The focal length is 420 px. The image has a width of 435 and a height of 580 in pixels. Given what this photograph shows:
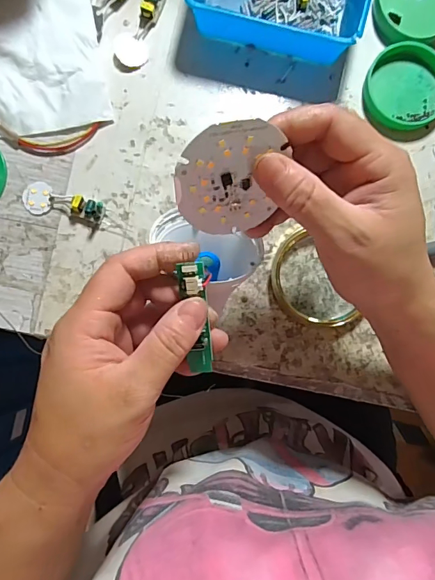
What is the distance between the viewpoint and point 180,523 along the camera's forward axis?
21.8cm

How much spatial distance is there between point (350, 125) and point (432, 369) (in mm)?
146

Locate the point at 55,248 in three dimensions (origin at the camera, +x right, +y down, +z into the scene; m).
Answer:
(-0.122, -0.031, 0.320)

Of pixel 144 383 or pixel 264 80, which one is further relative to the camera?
pixel 264 80

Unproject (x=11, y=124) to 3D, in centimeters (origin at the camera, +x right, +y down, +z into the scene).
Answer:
(-15.5, -12.4, 32.4)

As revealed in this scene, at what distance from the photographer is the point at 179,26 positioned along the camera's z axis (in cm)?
33.8

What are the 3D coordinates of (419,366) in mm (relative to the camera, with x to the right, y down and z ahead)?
(119, 45, 247)

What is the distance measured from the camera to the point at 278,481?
293 millimetres

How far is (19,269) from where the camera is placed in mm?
319

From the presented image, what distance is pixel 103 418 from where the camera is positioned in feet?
0.60

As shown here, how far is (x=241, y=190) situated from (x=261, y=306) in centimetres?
12.5

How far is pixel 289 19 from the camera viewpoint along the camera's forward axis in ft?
1.12

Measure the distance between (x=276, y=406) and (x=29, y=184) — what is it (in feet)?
1.02

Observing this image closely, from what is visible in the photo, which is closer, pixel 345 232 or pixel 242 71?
pixel 345 232

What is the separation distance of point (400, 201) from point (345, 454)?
0.30 metres

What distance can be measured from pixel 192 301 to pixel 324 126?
10.4cm

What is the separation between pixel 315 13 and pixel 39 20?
0.21 metres

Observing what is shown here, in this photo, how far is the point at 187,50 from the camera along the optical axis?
339 mm

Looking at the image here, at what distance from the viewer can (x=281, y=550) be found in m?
0.21

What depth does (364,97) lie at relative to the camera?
340 mm

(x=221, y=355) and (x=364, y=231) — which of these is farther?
(x=221, y=355)
